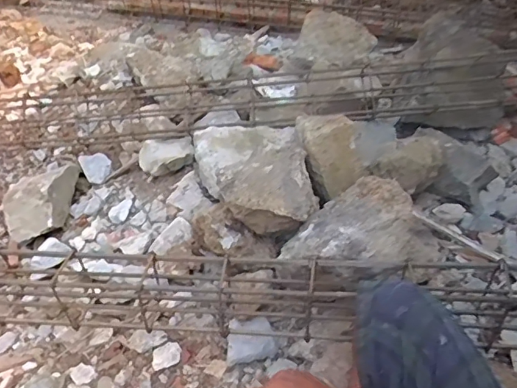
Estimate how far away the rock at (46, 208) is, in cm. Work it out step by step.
Opposite edges: (2, 203), (77, 180)
True span ~ 20.5 cm
Span in the image = sqrt((77 - 2)**2 + (203 - 180)**2) = 78 px
Focal length ~ 480 px
Distance = focal length * true span / span in the image = 480 * 20.5 / 78 = 126.2 cm
